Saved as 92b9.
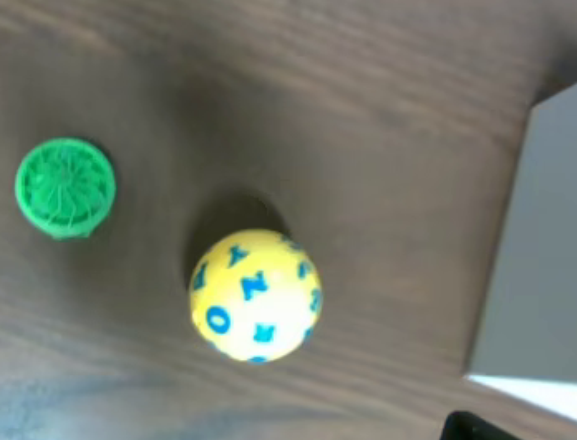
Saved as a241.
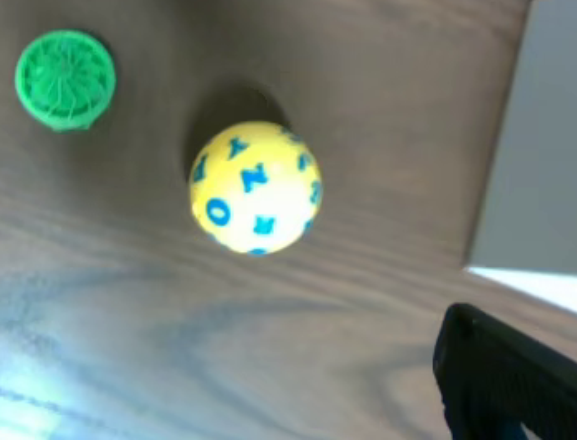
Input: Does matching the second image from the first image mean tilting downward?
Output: yes
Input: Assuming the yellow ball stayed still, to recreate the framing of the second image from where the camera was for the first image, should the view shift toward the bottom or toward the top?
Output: toward the bottom
